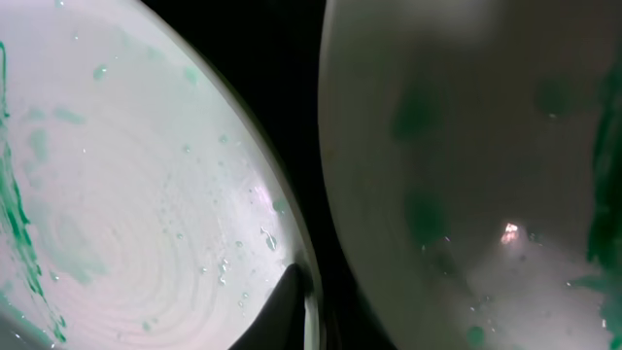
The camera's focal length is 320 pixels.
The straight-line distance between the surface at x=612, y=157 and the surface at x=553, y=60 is 24 mm.
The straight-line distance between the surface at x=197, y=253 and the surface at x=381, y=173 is 67 mm.
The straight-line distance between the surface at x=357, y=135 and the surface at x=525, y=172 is 39 mm.
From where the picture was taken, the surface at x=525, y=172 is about 70 mm away.
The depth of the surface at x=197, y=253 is 106 mm.
